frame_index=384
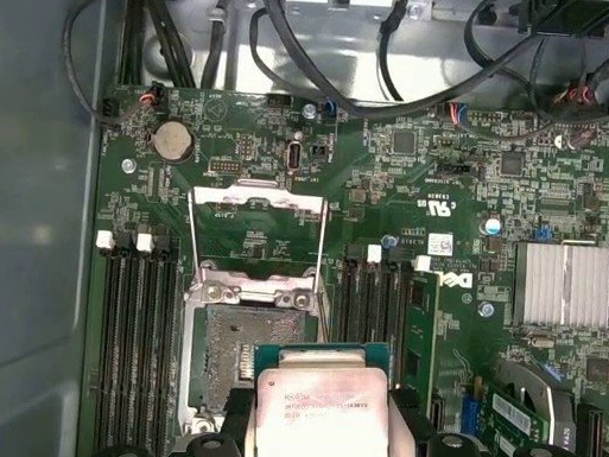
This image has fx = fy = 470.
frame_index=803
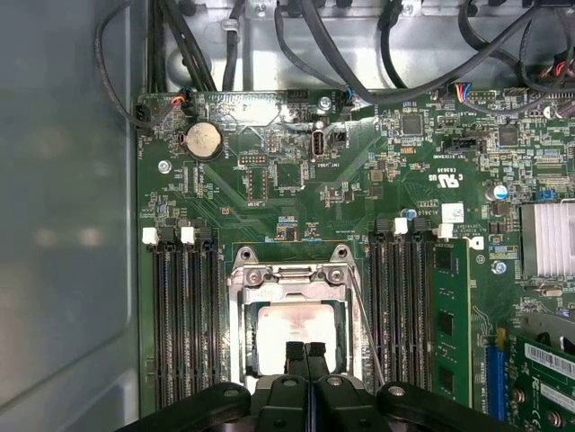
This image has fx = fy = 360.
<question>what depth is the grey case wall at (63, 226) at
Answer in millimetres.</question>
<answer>140 millimetres</answer>
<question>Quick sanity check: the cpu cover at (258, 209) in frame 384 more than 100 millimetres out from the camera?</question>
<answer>yes</answer>
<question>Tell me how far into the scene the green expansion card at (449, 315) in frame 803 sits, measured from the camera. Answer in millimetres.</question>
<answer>185 millimetres</answer>
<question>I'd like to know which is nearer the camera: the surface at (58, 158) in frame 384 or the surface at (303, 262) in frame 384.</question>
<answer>the surface at (58, 158) in frame 384</answer>
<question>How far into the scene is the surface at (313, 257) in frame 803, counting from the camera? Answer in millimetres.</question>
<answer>206 millimetres</answer>
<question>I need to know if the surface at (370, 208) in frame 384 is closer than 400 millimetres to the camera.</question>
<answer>yes</answer>
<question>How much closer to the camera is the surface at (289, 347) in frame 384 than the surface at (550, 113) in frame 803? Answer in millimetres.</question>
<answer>52 millimetres</answer>
